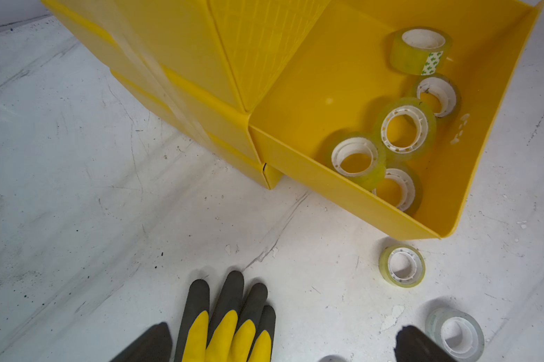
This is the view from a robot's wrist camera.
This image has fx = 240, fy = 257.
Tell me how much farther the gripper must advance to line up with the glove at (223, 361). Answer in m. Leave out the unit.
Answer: 0.078
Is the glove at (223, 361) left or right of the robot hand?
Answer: left
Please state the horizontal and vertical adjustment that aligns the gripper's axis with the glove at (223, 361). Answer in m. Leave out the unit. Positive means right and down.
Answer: -0.062, 0.143
